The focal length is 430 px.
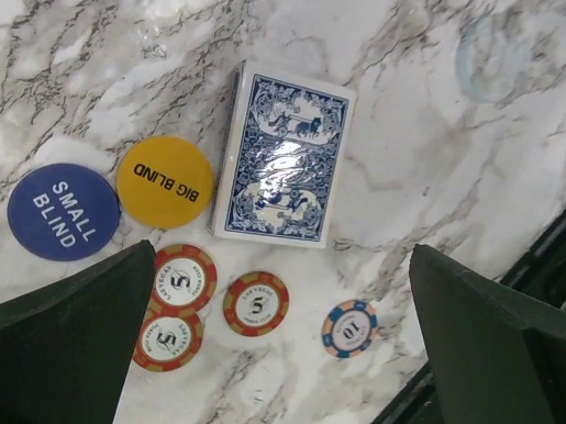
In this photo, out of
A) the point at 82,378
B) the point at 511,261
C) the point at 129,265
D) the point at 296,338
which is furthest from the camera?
the point at 511,261

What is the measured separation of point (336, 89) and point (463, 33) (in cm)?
10.9

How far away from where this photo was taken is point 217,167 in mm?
232

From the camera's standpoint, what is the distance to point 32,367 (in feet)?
0.282

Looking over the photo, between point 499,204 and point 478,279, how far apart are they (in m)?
0.233

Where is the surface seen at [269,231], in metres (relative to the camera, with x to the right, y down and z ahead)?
(-0.007, 0.010, 0.230)

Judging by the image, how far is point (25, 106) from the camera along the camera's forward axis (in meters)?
0.196

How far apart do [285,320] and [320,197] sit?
8.3 centimetres

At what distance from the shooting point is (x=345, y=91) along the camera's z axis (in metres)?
0.229

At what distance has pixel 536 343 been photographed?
7.0 cm

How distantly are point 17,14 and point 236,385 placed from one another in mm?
223

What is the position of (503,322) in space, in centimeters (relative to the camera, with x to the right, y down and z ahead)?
(4.3, 2.1, 8.2)

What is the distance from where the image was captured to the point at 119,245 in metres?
0.223

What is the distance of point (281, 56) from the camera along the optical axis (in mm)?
232

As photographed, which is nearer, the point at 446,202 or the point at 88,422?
the point at 88,422

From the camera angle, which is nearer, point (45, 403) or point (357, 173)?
point (45, 403)

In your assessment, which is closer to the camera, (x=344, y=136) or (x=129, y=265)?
(x=129, y=265)

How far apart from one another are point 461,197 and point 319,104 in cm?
13.6

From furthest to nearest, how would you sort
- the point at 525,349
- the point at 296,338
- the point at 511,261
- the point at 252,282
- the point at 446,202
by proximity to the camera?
1. the point at 511,261
2. the point at 446,202
3. the point at 296,338
4. the point at 252,282
5. the point at 525,349

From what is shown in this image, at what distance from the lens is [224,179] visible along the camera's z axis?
217mm

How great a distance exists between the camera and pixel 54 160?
205mm

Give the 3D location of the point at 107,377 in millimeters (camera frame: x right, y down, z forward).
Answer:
(-47, 45, 118)

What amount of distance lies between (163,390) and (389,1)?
26.0cm
